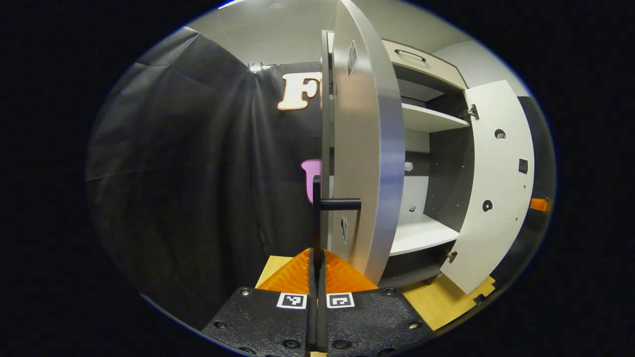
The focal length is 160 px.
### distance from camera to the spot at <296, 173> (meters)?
0.849 m

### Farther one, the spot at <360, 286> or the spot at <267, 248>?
the spot at <267, 248>

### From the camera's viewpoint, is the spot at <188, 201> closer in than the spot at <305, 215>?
yes

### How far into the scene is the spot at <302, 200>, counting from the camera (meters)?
0.870 m

